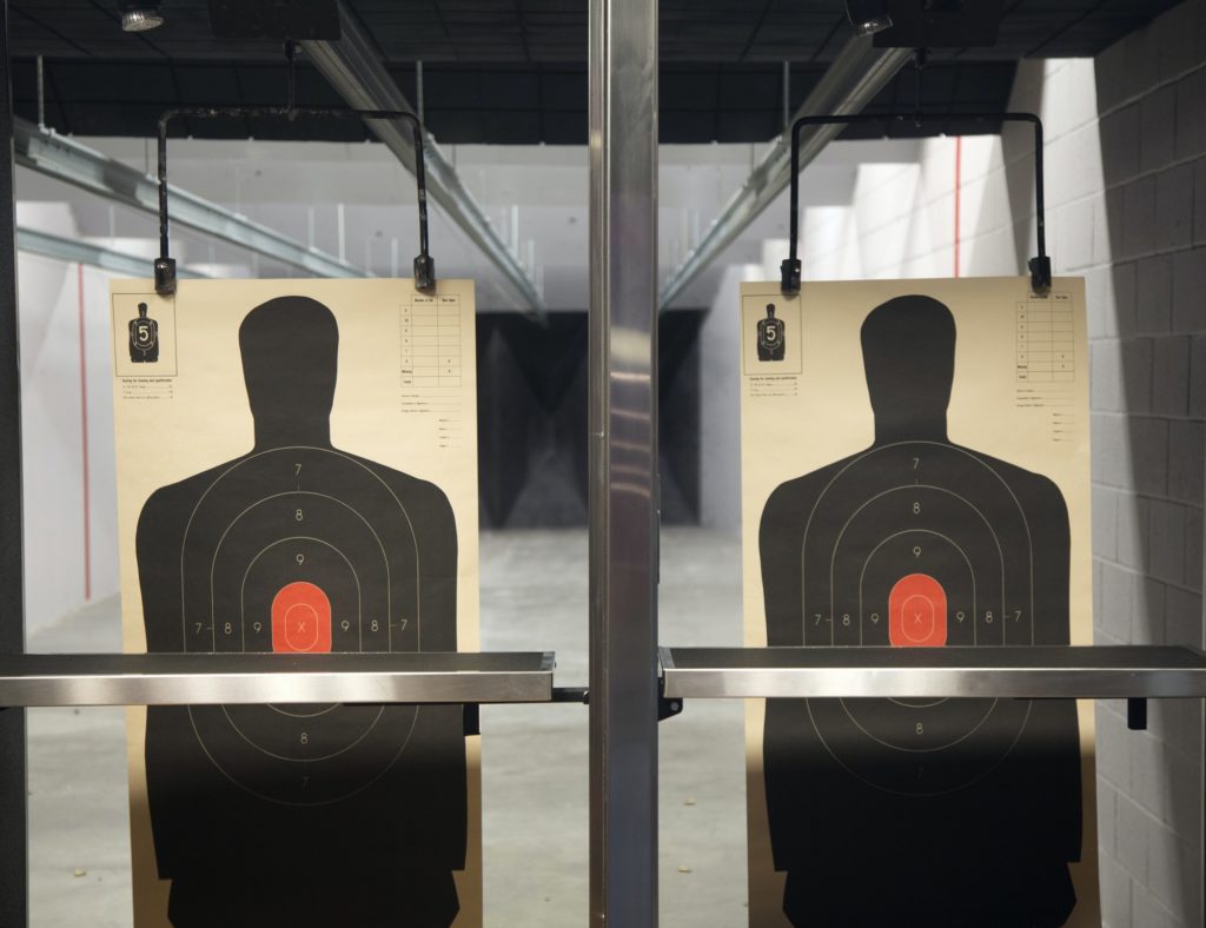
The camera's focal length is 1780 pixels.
- Euclidean the paper shooting target at pixel column 916, row 589–the yellow-toned paper at pixel column 299, row 564 (m): 1.05
- width of the yellow-toned paper at pixel column 299, row 564 in scene (m): 0.59
- the paper shooting target at pixel column 916, row 589 actual length (m): 1.06
